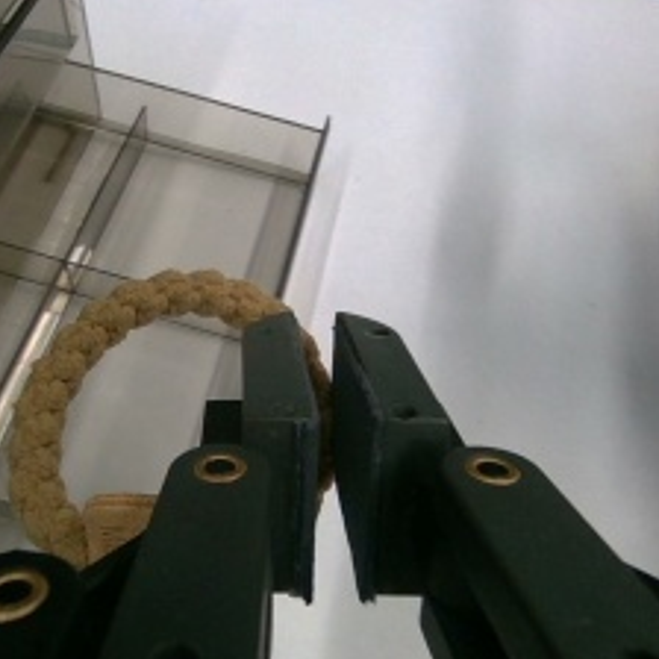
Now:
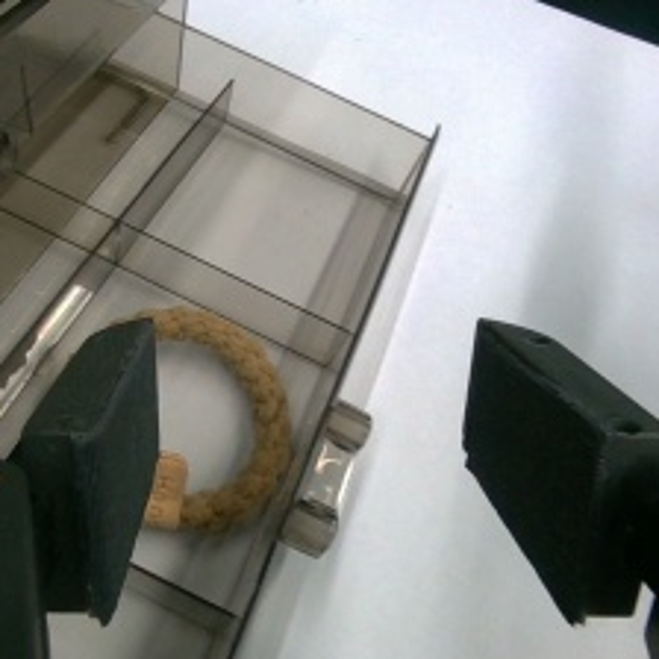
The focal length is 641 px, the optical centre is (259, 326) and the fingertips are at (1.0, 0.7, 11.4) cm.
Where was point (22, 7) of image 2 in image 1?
out of view
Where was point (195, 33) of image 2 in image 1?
[104, 73]
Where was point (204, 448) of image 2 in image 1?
[171, 441]
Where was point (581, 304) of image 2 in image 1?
[482, 246]
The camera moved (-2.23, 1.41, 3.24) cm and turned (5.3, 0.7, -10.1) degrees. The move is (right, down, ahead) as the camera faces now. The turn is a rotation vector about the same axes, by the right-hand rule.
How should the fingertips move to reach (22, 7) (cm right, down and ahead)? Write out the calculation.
In image 1: out of view, so can't triangulate
Depth ≈ 12.4 cm
Right of the camera = (x - centre x) * depth / focal length = (22 - 259) * 12.4 / 641 = -4.6 cm
Down from the camera = (y - centre y) * depth / focal length = (7 - 326) * 12.4 / 641 = -6.2 cm
Offset = (right, down, depth) - fingertips = (-4.6, -6.2, 12.4) - (1.0, 0.7, 11.4) = (-5.6, -6.9, 1.0) cm
Between the fingers? no
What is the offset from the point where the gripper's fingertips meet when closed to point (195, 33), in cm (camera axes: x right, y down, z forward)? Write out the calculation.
In image 1: (104, 73)
Lens distortion: small
Without the rotation = (104, 73) rotated by (-5.3, -0.7, 10.1) degrees = (141, 116)
Shift in y = 116 - 33 = 83 px
Pixels from centre = 116 - 326 = -210 px
Depth = (focal length * move down - pixels from centre * move ahead) / shift = (641 * 1.41 - (-210) * 3.24) / 83 = (903.81 - (-680.4)) / 83 = 1584.21 / 83 = 19.1 cm
Right of the camera = (x - centre x) * depth / focal length = (195 - 259) * 19.1 / 641 = -1.9 cm
Down from the camera = (y - centre y) * depth / focal length = (33 - 326) * 19.1 / 641 = -8.7 cm
Offset = (right, down, depth) - fingertips = (-1.9, -8.7, 19.1) - (1.0, 0.7, 11.4) = (-2.9, -9.4, 7.7) cm
Between the fingers? no
